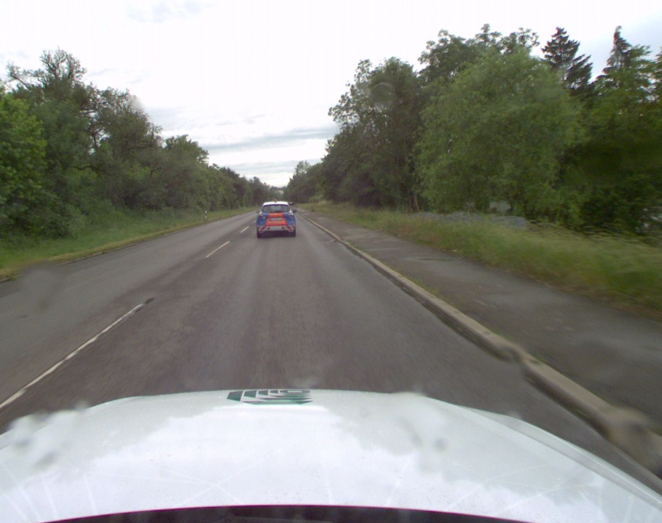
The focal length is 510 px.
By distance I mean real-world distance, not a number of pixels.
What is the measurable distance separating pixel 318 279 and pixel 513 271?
3.52 m

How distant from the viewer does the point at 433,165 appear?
19.3m

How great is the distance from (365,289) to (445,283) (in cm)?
129

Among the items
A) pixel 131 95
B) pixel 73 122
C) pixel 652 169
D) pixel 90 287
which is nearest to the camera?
pixel 90 287

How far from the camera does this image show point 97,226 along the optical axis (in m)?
25.0

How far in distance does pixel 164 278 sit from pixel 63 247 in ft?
34.8

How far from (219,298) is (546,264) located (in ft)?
18.2

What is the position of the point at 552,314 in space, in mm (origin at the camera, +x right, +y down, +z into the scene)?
(2555, 577, 6559)

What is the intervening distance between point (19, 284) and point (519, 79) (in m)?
16.4

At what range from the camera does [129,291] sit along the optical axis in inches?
342

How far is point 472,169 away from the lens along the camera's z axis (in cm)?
1621

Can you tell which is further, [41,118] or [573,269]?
[41,118]

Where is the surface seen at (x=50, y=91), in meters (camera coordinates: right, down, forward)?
(-15.46, -9.15, 25.10)

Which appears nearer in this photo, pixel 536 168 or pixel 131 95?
pixel 536 168

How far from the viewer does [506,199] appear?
17279mm

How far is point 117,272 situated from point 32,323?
201 inches

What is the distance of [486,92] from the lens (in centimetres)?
1831

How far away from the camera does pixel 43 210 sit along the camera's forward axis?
825 inches

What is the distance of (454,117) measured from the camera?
17140 millimetres

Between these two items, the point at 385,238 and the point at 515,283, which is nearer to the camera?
the point at 515,283

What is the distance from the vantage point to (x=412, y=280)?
29.9ft

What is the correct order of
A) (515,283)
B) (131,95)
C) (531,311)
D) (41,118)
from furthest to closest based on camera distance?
(131,95)
(41,118)
(515,283)
(531,311)

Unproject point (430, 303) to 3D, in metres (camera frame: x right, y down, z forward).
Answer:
(1.33, 0.55, 7.52)
